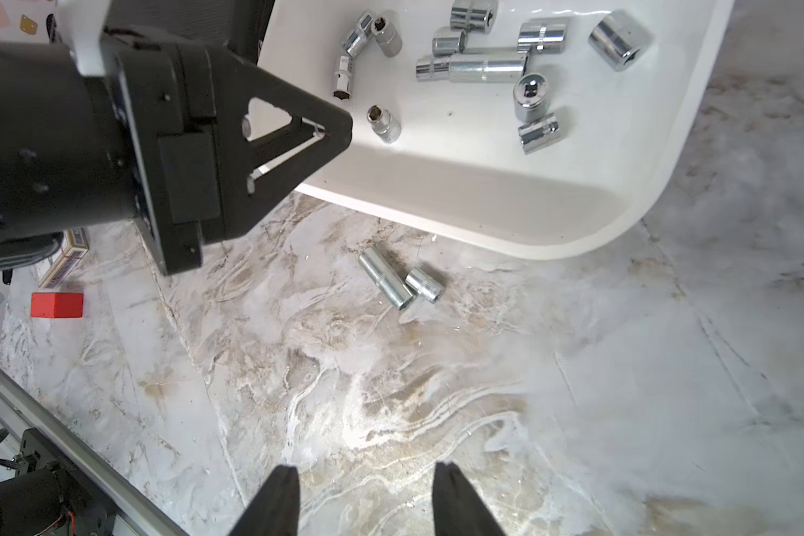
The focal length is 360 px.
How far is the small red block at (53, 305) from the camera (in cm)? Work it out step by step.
Real span ≈ 5.9 cm
Edges: (31, 305), (82, 305)
Span in the image = 82 - 31 = 51 px
Distance from the camera = focal length · real span / span in the image = 360 · 5.9 / 51 = 41.6 cm
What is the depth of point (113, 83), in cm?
10.7
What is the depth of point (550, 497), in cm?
21.4
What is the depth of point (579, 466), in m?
0.208
